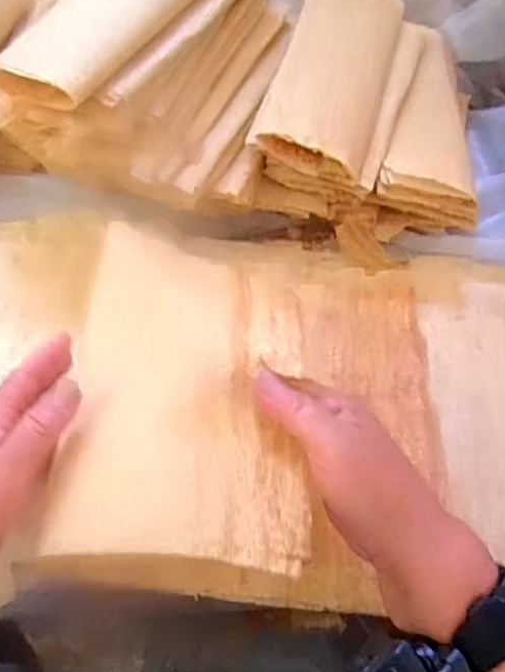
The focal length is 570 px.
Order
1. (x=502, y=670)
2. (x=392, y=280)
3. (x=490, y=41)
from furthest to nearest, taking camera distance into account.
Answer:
1. (x=490, y=41)
2. (x=392, y=280)
3. (x=502, y=670)

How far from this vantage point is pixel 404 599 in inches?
11.79

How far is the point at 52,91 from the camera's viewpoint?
43.8cm

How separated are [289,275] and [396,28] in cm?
32.3

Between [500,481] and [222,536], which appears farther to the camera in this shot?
[500,481]

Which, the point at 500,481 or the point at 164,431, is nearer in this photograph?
the point at 164,431

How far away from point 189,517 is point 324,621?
0.365 metres

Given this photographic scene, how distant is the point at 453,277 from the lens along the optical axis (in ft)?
1.801

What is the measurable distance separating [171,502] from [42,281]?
28.2 cm

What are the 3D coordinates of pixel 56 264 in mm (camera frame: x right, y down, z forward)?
(-177, -65, 520)

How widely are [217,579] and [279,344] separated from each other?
0.174 metres

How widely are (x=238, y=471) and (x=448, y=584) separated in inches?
4.74

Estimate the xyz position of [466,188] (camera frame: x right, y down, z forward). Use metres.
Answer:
(0.207, -0.143, 0.552)

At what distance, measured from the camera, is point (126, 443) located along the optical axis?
0.336m

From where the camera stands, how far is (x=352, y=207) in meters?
0.538

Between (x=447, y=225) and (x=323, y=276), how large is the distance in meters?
0.146

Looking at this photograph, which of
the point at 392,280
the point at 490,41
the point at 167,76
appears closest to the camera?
the point at 167,76

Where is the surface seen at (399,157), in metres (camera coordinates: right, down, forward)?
(0.143, -0.173, 0.553)

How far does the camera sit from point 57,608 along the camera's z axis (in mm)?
778

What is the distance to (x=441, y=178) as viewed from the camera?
55.1 centimetres

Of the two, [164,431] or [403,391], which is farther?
[403,391]

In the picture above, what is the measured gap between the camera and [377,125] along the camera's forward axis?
1.839 feet

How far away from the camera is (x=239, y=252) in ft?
1.829
